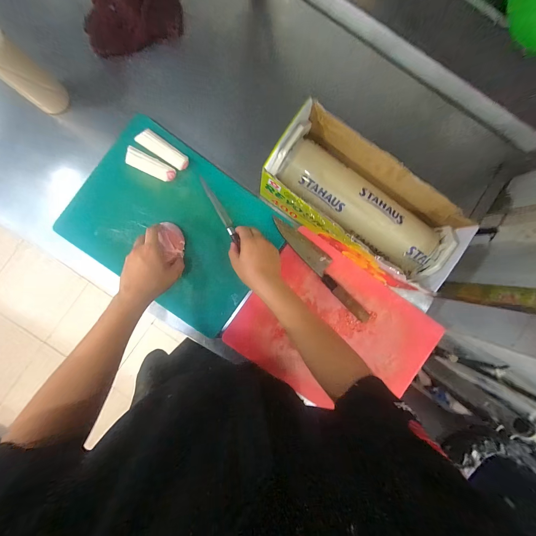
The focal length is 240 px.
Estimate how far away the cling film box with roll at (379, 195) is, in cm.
45.9
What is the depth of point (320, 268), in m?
0.497
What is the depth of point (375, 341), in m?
0.512
